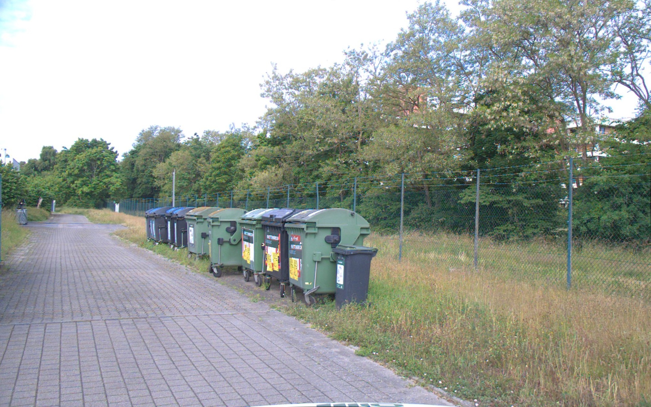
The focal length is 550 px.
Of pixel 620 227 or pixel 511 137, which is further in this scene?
pixel 511 137

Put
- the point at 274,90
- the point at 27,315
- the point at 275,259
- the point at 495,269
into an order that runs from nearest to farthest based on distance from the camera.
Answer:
the point at 27,315 < the point at 275,259 < the point at 495,269 < the point at 274,90

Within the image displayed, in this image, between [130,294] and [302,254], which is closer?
[302,254]

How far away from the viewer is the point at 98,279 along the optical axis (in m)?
10.3

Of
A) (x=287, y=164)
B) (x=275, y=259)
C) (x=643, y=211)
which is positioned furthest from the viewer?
(x=287, y=164)

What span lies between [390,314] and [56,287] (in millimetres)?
6047

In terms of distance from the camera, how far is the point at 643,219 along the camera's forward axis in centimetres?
2141

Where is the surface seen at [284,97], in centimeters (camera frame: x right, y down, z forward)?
(-445, -947, 5274)

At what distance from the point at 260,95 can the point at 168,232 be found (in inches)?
1339

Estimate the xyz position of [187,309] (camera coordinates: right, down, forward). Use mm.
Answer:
(-2017, 1462, 7708)

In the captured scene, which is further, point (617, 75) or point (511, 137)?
point (511, 137)

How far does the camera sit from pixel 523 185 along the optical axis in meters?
25.8

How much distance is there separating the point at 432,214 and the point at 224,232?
2650 centimetres

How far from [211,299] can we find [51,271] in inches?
206

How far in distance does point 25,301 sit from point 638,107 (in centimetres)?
2186

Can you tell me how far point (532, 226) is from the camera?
92.3 ft

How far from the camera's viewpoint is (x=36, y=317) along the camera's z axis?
692 cm

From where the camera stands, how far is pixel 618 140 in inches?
953

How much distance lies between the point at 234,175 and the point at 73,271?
2401 inches

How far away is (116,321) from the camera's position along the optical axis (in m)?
6.76

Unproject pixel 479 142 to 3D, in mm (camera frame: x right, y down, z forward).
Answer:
(8105, -2970, 29814)

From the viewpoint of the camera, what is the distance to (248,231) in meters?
11.2

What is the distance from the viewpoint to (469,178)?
3074cm
